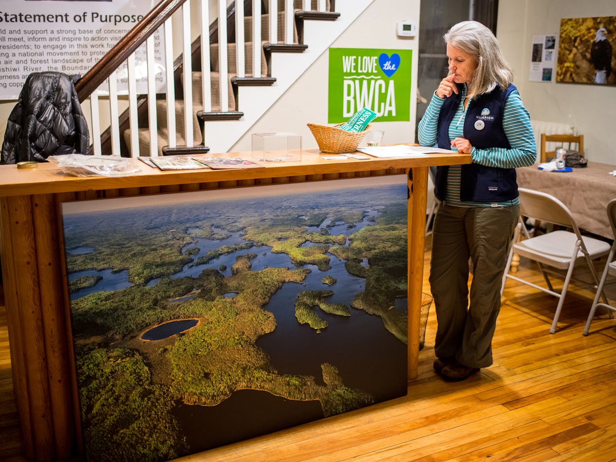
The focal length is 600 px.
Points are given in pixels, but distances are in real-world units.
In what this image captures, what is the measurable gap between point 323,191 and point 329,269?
34 cm

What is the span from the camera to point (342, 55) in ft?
15.9

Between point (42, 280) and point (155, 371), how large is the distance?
548 millimetres

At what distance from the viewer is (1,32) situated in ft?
14.0

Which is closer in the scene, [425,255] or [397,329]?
[397,329]

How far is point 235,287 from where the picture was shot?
2.46 meters

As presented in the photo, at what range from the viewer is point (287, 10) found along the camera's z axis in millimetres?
4396

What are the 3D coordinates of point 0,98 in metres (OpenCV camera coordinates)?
(-2.26, -0.97, 4.37)

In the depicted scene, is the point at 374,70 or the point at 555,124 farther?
the point at 555,124

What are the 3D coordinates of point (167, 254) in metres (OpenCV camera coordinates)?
(-0.54, 0.09, 2.32)

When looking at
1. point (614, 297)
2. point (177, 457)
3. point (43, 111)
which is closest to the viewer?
point (177, 457)

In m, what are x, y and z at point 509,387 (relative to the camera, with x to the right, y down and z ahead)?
(1.02, 0.79, 3.07)

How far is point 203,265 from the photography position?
2389 millimetres

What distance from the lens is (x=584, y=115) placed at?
585 cm

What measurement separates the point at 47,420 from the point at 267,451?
2.93ft

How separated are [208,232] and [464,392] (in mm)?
1554

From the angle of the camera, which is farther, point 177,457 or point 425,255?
point 425,255

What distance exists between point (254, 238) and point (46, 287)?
2.69 ft

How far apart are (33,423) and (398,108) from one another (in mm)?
3858

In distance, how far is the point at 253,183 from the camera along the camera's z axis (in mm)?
2494

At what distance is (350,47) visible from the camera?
4.87m

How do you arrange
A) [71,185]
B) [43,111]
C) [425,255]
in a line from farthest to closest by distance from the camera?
[425,255], [43,111], [71,185]

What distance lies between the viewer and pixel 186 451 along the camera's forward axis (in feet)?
8.08
